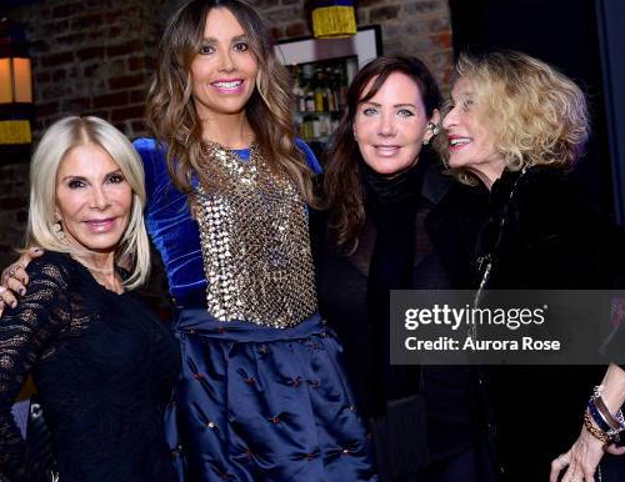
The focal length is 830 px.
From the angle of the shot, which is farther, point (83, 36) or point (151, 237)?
point (83, 36)

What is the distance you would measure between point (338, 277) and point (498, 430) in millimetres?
453

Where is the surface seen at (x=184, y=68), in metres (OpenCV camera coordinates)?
(-0.28, -0.38, 1.84)

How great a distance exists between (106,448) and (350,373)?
510 mm

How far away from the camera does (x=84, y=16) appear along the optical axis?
483 centimetres

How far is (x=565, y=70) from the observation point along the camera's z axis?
12.8 ft

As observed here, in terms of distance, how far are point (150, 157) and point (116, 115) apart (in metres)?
3.09

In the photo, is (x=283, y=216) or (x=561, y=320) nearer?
(x=561, y=320)

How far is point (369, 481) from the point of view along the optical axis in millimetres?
1634

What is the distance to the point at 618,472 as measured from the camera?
1.42 m

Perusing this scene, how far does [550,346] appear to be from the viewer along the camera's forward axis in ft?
4.90

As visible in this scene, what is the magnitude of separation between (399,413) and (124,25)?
11.9 feet

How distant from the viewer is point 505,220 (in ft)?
5.18

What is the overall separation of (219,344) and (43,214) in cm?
42

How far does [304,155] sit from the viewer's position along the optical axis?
1995 millimetres

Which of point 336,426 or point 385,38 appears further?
point 385,38

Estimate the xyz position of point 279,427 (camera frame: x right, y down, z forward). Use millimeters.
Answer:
(-63, 357, 1592)

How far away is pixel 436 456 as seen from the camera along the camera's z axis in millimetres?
1659

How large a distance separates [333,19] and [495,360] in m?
1.82

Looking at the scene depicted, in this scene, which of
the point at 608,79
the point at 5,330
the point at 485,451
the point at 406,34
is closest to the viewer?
the point at 5,330

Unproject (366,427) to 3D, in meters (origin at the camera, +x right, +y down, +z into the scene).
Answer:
(0.11, 0.38, 1.69)

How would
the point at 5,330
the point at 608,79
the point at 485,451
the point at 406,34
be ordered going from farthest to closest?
the point at 406,34, the point at 608,79, the point at 485,451, the point at 5,330

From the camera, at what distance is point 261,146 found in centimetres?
190
